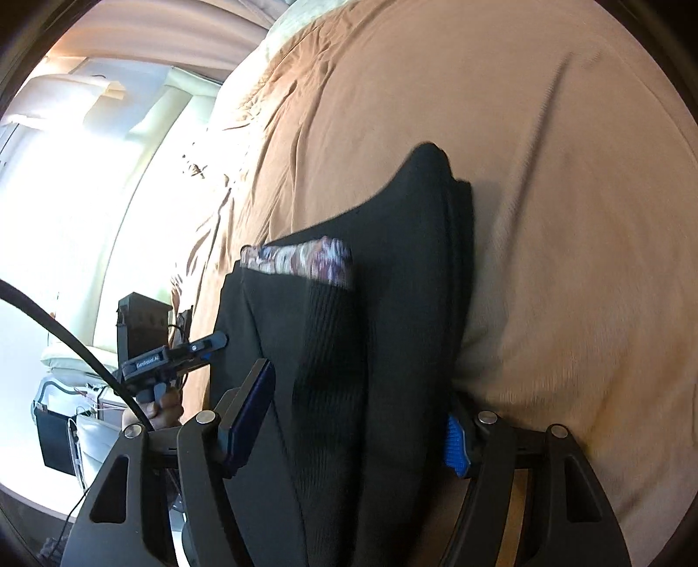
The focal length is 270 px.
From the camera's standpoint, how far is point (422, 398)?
94mm

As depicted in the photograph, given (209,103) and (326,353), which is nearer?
(326,353)

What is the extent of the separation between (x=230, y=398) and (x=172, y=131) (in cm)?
151.7

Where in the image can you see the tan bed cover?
(567,218)

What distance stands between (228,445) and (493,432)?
0.082 m

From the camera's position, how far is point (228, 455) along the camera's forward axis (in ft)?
0.212

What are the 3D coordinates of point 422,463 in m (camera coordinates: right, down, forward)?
(0.029, 0.067, 0.088)

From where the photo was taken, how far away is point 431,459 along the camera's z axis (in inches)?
3.52

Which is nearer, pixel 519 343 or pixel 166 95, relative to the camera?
pixel 519 343

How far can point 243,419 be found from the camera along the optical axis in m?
0.079

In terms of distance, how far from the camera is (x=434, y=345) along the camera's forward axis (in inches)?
3.84

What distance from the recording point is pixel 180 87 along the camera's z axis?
100.9 cm

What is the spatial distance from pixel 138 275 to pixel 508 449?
117.6 centimetres

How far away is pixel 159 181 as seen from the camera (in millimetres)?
961

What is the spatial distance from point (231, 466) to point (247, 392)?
0.102ft

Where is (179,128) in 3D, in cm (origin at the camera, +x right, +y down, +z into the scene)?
(-87.6, -86.0, 102.5)

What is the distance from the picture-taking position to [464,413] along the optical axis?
3.29 inches

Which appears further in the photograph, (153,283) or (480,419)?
(153,283)

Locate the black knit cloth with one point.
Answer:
[393,349]
